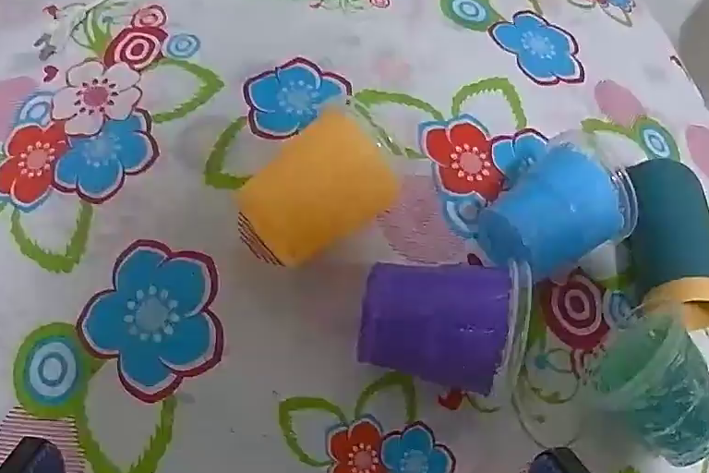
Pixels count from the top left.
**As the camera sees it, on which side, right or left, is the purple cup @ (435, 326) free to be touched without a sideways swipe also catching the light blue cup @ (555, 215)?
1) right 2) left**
2) left

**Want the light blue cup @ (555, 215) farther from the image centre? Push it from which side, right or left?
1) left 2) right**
1) left

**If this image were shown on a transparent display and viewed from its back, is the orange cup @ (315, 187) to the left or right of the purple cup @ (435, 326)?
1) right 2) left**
1) right

